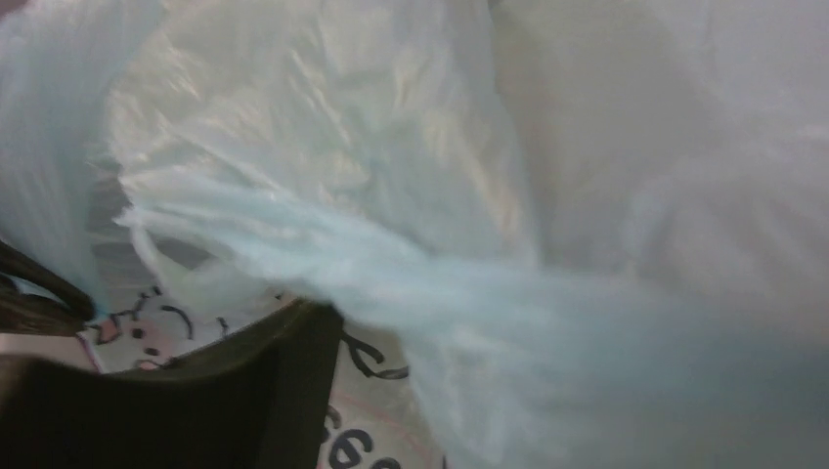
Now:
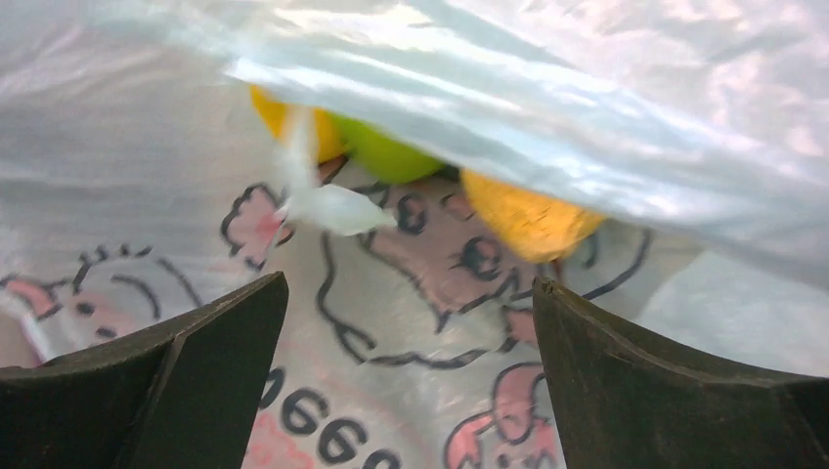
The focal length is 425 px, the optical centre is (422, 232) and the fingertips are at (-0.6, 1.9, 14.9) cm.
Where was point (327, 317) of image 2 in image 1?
[345, 337]
